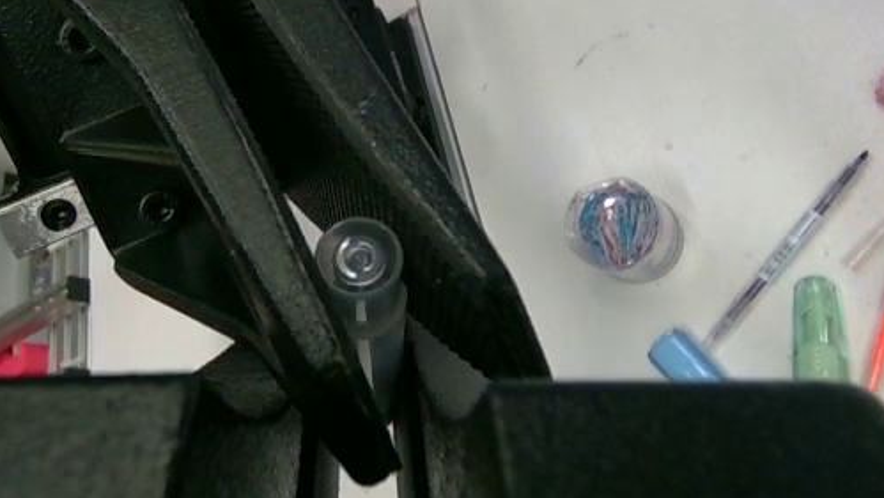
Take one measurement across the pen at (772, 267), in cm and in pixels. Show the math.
Actual size: about 14.1 cm
Endpoints: (710, 344), (867, 152)
Apparent size = sqrt((867 - 710)^2 + (344 - 152)^2) = 248 px
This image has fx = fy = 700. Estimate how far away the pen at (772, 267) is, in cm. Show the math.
Depth = focal length * actual size / apparent size = 700 * 14.1 / 248 = 39.8 cm
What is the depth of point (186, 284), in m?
0.10
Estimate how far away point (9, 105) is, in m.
0.12
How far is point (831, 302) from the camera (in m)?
0.38
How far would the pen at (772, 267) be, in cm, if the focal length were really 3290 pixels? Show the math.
Depth = focal length * actual size / apparent size = 3290 * 14.1 / 248 = 187.1 cm
